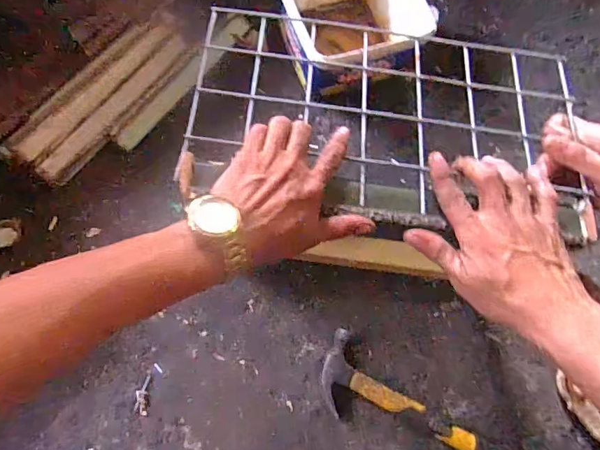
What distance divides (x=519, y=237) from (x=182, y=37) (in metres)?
0.529

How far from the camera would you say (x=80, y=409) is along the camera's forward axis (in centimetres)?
54.2

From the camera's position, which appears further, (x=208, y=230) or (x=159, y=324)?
(x=159, y=324)

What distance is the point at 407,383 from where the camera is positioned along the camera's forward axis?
603mm

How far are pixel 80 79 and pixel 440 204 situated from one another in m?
0.521

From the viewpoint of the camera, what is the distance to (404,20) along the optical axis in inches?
25.42

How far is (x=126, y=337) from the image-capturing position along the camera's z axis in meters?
0.563

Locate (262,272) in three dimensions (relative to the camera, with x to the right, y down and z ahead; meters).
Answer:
(-0.054, 0.065, 0.607)

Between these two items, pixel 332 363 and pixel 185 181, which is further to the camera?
pixel 332 363

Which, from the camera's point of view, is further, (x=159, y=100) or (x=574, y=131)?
(x=159, y=100)

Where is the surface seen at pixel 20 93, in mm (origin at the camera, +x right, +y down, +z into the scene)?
(-384, -180, 551)

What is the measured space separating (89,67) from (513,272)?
0.597 meters

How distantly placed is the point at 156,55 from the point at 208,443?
545mm

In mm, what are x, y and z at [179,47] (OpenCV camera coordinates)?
(-185, -272, 629)

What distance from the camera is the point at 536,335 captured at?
360 millimetres

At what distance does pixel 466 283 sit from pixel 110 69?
0.552 meters

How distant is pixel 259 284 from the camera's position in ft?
1.980

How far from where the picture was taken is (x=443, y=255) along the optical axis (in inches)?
15.79

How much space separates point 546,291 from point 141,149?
21.04 inches

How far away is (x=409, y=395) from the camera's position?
1.954 ft

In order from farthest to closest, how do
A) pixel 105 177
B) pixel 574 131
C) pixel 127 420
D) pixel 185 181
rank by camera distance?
pixel 105 177 > pixel 127 420 > pixel 574 131 > pixel 185 181

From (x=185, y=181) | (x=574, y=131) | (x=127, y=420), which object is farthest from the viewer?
(x=127, y=420)

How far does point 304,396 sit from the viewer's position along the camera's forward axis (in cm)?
58.8
